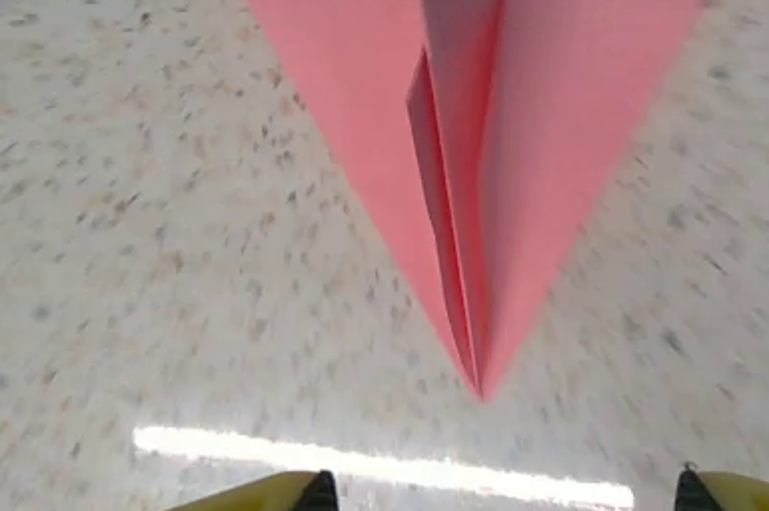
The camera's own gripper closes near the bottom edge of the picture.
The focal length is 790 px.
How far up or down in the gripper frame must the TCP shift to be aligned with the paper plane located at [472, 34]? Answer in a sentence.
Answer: The gripper's vertical error to the paper plane located at [472, 34], expressed in its own frame, is 33 mm up.
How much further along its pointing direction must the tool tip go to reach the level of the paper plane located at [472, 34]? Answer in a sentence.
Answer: The paper plane located at [472, 34] lies ahead of the gripper tips, along the gripper axis, by 101 mm.
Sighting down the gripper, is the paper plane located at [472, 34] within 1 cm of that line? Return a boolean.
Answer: false
